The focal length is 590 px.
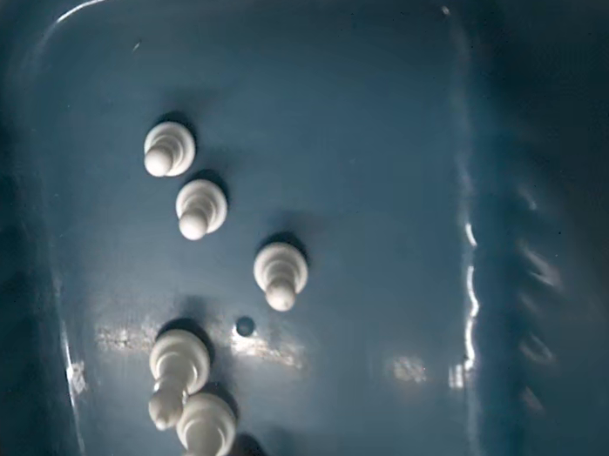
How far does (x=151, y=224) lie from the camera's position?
0.188 m

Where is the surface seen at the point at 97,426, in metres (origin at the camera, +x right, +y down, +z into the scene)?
(-0.073, 0.067, 0.207)

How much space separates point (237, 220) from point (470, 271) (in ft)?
0.217

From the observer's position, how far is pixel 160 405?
0.174 metres

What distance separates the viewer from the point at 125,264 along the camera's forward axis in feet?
0.626

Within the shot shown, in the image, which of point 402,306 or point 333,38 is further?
point 402,306

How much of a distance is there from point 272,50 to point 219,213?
48 millimetres

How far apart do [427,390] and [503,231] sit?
52 mm

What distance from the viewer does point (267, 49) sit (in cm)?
17.3

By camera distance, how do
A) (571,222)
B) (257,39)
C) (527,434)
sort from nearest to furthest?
(571,222), (257,39), (527,434)

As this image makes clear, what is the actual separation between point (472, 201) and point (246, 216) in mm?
62

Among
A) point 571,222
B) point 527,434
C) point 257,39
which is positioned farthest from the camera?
point 527,434

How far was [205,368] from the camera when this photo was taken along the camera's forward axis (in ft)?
0.641

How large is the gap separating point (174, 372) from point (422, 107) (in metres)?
0.104

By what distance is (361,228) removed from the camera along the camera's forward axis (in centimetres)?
19.0

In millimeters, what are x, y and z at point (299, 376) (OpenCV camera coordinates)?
(-4, 43, 204)

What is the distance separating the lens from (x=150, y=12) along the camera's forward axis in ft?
0.552

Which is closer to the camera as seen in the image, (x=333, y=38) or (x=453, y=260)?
(x=333, y=38)

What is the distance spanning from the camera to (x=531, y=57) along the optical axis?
0.151 metres

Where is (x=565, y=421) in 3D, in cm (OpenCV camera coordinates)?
(5.5, 4.0, 16.9)

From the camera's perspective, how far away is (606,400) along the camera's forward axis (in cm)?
15.0

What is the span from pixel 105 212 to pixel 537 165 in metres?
0.119

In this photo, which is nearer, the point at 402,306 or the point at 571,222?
the point at 571,222
